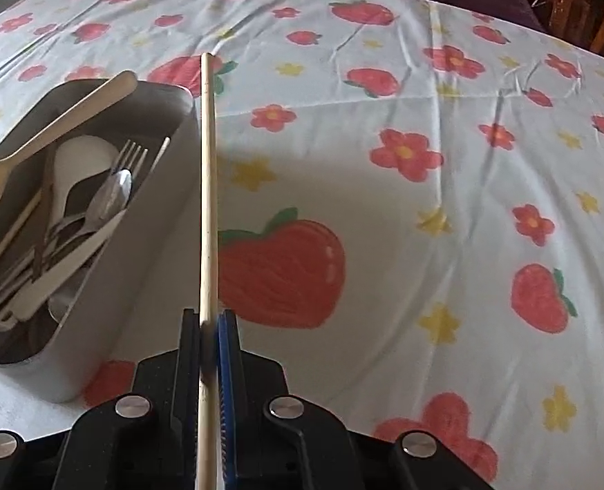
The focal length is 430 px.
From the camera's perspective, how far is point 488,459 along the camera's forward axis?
0.181 meters

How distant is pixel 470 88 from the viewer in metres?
0.370

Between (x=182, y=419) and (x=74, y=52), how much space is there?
1.513 ft

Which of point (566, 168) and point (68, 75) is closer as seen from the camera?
point (566, 168)

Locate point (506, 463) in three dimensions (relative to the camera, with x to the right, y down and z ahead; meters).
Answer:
(0.110, 0.110, 0.180)

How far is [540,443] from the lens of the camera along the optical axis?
18.5 centimetres

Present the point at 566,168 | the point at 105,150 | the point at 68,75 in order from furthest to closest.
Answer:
the point at 68,75
the point at 566,168
the point at 105,150

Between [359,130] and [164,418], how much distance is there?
0.279m

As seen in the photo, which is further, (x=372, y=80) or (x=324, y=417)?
(x=372, y=80)

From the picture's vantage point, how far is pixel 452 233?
26.4cm

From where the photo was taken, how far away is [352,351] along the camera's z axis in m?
0.214

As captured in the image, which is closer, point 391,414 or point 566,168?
point 391,414

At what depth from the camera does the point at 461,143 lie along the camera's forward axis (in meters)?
0.318

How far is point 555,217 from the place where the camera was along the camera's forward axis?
279mm

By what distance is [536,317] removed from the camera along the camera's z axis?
23.1 centimetres

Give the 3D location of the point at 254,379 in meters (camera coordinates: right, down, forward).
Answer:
(-0.010, 0.031, 0.093)

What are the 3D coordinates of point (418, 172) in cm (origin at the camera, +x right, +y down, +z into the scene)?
(8.5, -5.0, 29.5)

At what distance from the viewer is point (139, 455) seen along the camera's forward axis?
0.068 metres

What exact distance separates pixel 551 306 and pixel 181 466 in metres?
0.246

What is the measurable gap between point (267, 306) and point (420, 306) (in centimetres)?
8.6

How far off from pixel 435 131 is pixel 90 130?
0.273 meters

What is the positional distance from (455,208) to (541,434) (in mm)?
156

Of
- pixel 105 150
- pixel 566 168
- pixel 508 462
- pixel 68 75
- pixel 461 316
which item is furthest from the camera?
pixel 68 75
